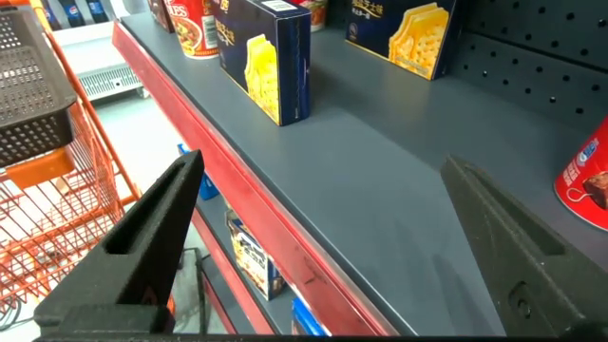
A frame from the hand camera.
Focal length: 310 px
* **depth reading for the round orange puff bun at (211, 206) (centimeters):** not in this picture
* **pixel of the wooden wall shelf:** wooden wall shelf not found
* **depth reading for the point at (127, 260) (centimeters):** 7.4
